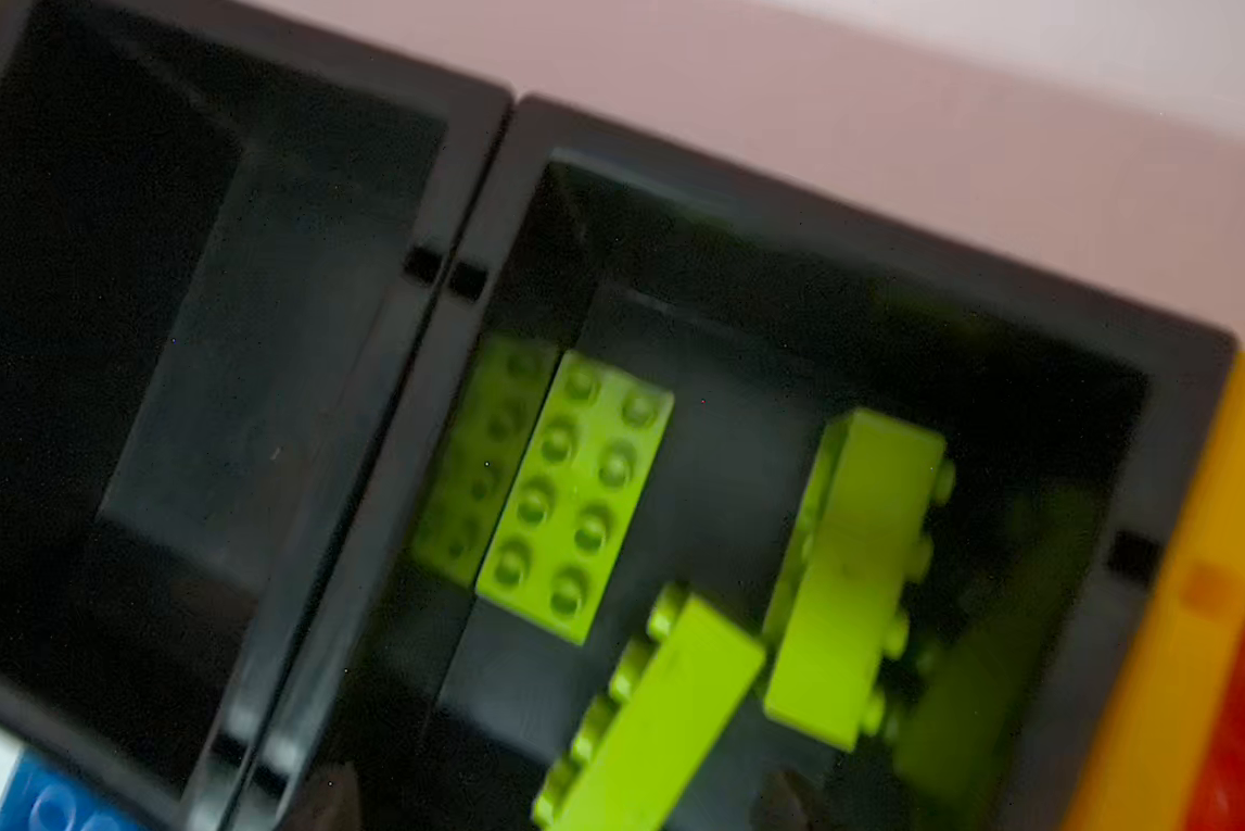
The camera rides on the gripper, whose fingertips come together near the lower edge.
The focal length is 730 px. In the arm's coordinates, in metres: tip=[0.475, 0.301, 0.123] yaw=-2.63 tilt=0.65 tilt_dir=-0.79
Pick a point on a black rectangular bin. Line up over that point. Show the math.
Black rectangular bin: pixel (842, 226)
Going straight down, the gripper lands at: (605, 684)
Gap right in the picture ≈ 0.047 m
Gap up in the picture ≈ 0.079 m
Picture right, in the arm's axes = (cos(yaw), sin(yaw)) = (cos(-2.63), sin(-2.63)) = (-0.872, -0.490)
Picture up, in the arm's axes = (-sin(yaw), cos(yaw)) = (0.490, -0.872)
Move = gap right * picture right + gap up * picture up = 0.047 * (-0.872, -0.490) + 0.079 * (0.490, -0.872) = (-0.002, -0.092) m
Goal = tip + move = (0.475, 0.301) + (-0.002, -0.092) = (0.473, 0.209) m
Length of the move = sqrt((-0.002)^2 + (-0.092)^2) = 0.092 m
Lined up before the move (within 0.02 m)? 0.092 >= 0.02, so no
